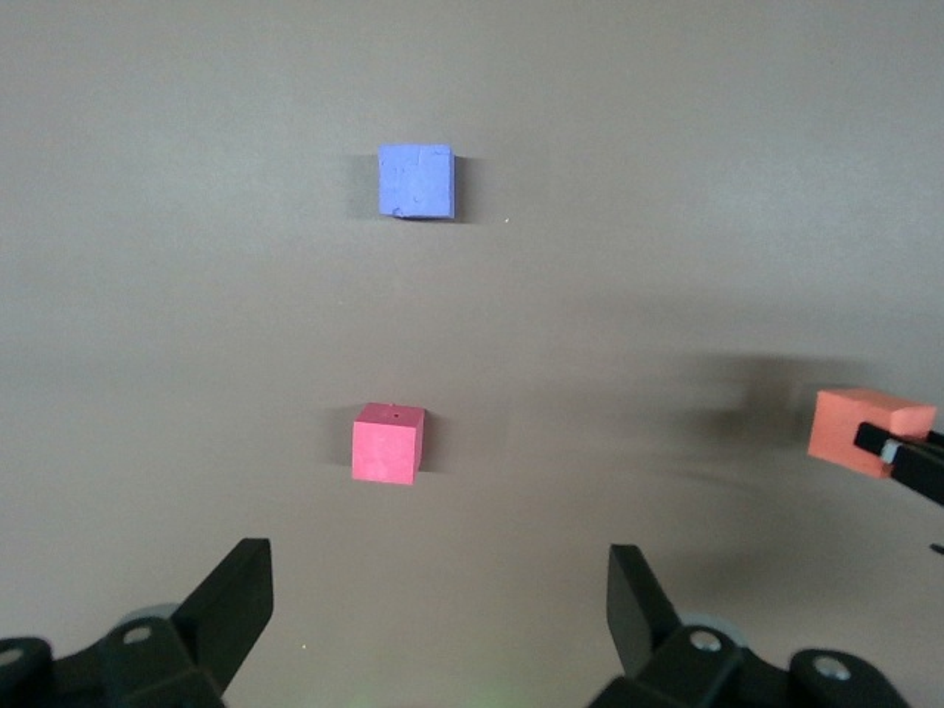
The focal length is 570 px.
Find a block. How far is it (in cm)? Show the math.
Location: (388, 431)
Opposite edges: (383, 481), (390, 404)
Span in the image = √((390 − 383)² + (481 − 404)²) = 77 px
True span ≈ 7.7 cm
Depth = focal length × true span / span in the image = 570 × 7.7 / 77 = 57.0 cm
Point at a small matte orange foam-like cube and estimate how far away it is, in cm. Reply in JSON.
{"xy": [844, 409], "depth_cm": 47.7}
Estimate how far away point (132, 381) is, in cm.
59.8
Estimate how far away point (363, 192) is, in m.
0.549
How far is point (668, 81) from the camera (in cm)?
51.9
